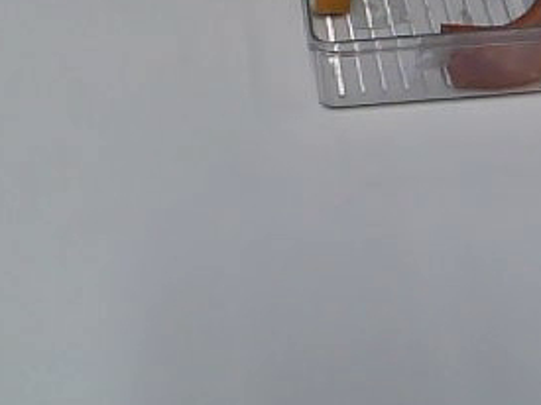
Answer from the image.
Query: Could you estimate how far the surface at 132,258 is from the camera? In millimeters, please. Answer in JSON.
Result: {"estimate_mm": 433}
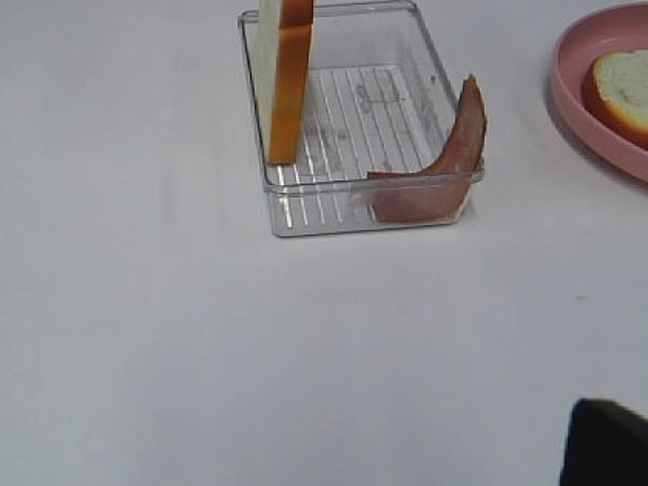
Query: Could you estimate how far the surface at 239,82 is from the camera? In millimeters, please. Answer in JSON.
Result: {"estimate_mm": 591}
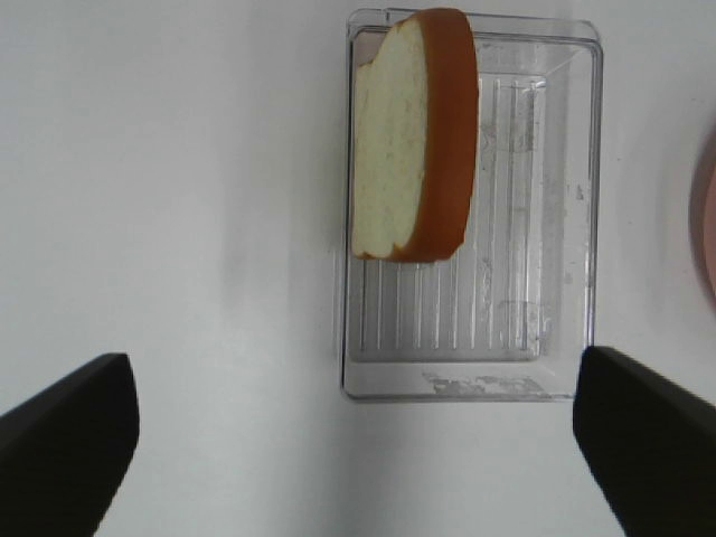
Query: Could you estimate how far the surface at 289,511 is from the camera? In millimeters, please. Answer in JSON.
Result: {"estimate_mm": 328}
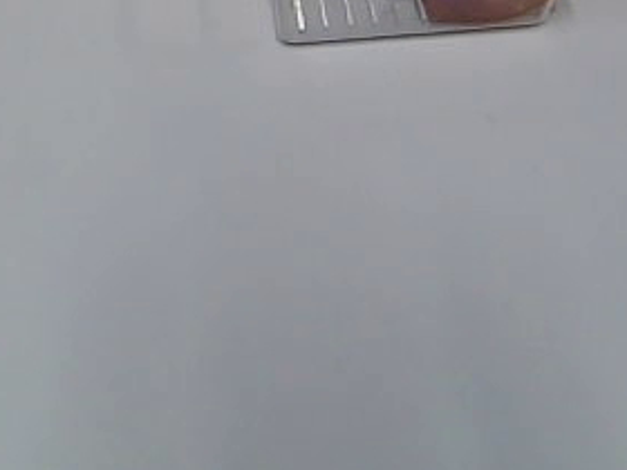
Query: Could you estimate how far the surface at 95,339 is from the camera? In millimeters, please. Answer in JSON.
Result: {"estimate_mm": 401}
